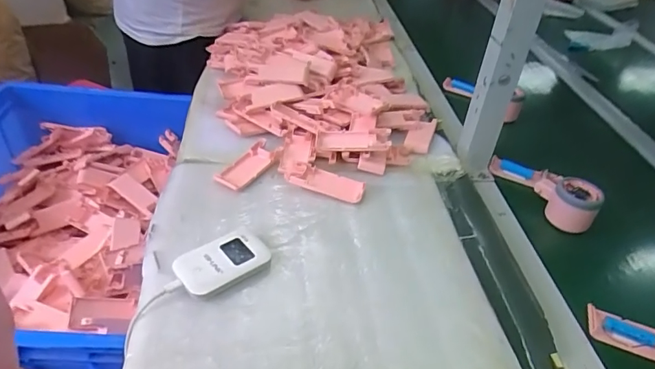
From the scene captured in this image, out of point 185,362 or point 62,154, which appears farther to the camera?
point 62,154

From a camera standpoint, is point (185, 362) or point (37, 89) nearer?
point (185, 362)

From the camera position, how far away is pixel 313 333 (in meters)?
0.453

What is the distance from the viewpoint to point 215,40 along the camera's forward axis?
95.8 cm

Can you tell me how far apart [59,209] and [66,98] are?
0.717 ft

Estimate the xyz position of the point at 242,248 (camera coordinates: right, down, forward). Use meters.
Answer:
(-0.093, 0.070, 0.517)

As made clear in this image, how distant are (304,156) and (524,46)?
319 millimetres

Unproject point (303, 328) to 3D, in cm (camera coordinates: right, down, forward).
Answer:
(-2.3, 13.9, 45.7)

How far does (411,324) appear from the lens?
0.472 metres

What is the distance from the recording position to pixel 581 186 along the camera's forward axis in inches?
24.32

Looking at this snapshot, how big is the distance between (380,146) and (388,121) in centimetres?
8.9

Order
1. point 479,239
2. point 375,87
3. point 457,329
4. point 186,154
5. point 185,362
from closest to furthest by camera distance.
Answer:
point 185,362 < point 457,329 < point 479,239 < point 186,154 < point 375,87

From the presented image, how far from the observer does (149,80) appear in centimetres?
108.9

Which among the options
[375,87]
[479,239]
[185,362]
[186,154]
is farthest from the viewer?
[375,87]

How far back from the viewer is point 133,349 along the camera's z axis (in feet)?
1.420

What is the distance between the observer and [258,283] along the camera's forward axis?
49.2 centimetres

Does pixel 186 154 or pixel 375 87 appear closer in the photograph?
pixel 186 154

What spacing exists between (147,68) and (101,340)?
0.715 meters

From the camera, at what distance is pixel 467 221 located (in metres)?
0.615

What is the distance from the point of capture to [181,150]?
694mm

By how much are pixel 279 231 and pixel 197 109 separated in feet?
1.038

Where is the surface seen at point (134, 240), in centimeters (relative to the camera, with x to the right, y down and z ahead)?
(-28.1, 8.1, 69.0)

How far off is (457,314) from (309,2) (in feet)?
3.109
